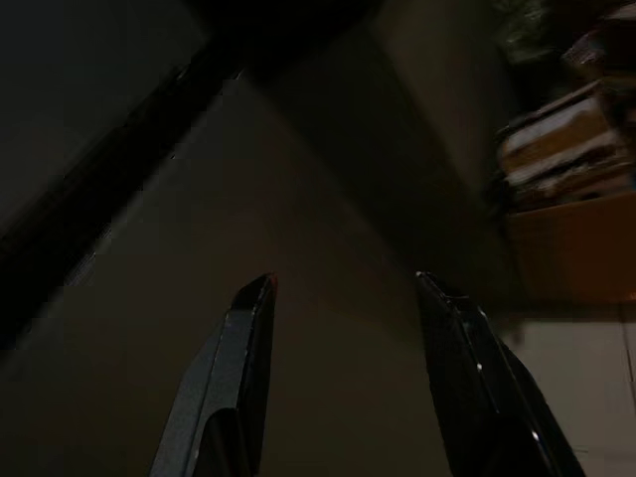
**Question:** the surface at (242, 335) vs the surface at (394, 131), which is further away
Reply in plain English.
**Answer:** The surface at (394, 131).

**Question:** Check which of the surface at (392, 208) and the surface at (428, 330) is farther from the camera. Reply in plain English.
**Answer:** Farther: the surface at (392, 208)

**Question:** How far are the surface at (242, 335) and the surface at (394, 131) from each other? Round it. Reply in plain English.
**Answer:** Around 75 centimeters, point to point.

